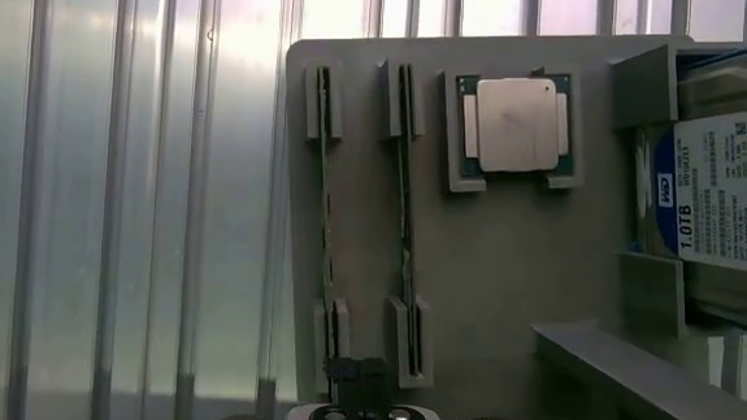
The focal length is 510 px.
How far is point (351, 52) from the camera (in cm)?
24.4
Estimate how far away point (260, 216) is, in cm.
24.9
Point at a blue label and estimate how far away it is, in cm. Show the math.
Pixel: (664, 183)
Edge pixels: (662, 137), (665, 245)
Span in the image = sqrt((665 - 662)^2 + (245 - 137)^2) = 108 px
Real span: about 4.8 cm
Depth = focal length * real span / span in the image = 510 * 4.8 / 108 = 22.7 cm
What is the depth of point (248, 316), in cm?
24.8
